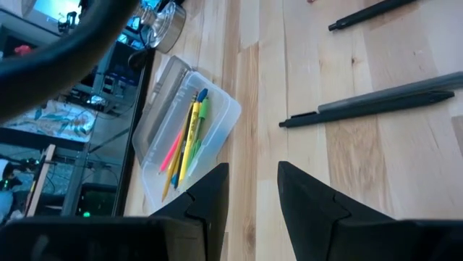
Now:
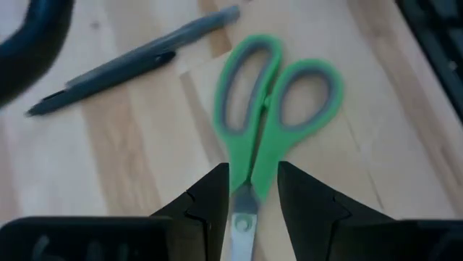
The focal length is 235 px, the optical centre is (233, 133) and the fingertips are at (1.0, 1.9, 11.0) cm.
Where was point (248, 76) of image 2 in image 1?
out of view
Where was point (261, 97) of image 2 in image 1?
out of view
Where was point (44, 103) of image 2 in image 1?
[292, 119]
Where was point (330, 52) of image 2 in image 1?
out of view
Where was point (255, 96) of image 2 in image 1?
out of view
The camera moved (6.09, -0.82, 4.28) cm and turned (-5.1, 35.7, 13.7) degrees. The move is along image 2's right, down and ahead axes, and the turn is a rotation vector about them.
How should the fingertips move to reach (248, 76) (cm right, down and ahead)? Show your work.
In image 1: out of view, so can't triangulate
Depth by eye ≈ 15.6 cm
Right of the camera = (x − centre x) × depth ÷ focal length = (248 − 233) × 15.6 ÷ 235 = 1.0 cm
Down from the camera = (y − centre y) × depth ÷ focal length = (76 − 133) × 15.6 ÷ 235 = -3.8 cm
From the fingertips = (right, down, depth) − fingertips = (1.0, -3.8, 15.6) − (1.0, 1.9, 11.0) = (0.0, -5.7, 4.6) cm
Would the fingertips close on that exact spot? no
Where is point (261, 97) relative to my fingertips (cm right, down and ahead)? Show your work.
In image 1: out of view, so can't triangulate
Depth by eye ≈ 14.5 cm
Right of the camera = (x − centre x) × depth ÷ focal length = (261 − 233) × 14.5 ÷ 235 = 1.7 cm
Down from the camera = (y − centre y) × depth ÷ focal length = (97 − 133) × 14.5 ÷ 235 = -2.2 cm
From the fingertips = (right, down, depth) − fingertips = (1.7, -2.2, 14.5) − (1.0, 1.9, 11.0) = (0.7, -4.1, 3.5) cm
Would the fingertips close on that exact spot? no
